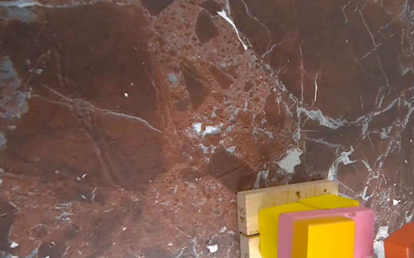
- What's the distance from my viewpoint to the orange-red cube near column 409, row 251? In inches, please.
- 6 inches.
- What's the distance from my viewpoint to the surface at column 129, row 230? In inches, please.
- 8 inches.
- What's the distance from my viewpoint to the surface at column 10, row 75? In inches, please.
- 7 inches.
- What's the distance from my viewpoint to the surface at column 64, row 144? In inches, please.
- 7 inches.
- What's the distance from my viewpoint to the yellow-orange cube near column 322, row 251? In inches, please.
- 6 inches.
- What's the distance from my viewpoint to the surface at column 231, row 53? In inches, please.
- 9 inches.
